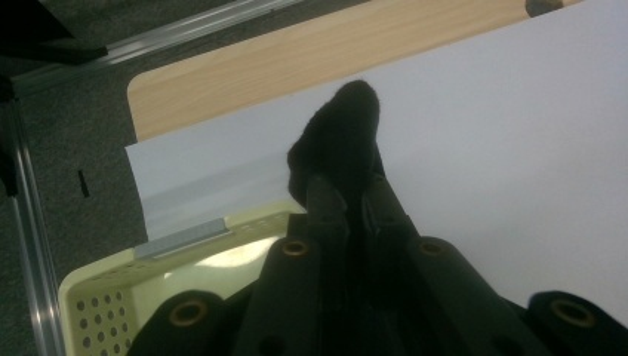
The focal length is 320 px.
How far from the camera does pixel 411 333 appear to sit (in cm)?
7.0

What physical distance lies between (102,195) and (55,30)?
54.3 centimetres

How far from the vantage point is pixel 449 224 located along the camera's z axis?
1.125ft

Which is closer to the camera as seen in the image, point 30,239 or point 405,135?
point 405,135

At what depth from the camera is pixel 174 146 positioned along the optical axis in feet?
1.202

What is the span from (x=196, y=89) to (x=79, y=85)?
1.023 meters

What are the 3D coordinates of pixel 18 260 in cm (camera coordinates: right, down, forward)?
(-94.6, 26.2, 102.2)

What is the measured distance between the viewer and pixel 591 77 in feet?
1.220

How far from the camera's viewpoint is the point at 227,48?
41.4 cm

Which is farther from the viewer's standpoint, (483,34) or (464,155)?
(483,34)

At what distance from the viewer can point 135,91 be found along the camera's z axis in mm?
406

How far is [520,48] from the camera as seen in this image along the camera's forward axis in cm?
38.1

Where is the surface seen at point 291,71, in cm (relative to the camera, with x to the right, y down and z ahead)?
(-2.9, -13.4, 40.6)

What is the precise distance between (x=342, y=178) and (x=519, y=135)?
0.336 m

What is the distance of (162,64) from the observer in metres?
1.138
